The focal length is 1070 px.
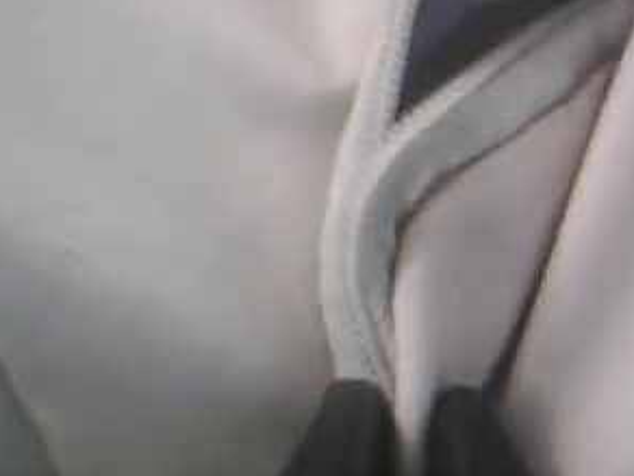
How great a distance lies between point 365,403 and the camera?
111 mm

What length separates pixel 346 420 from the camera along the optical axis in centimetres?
10.7

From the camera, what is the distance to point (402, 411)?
4.69 inches

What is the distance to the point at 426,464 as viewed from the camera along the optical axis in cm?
10.7
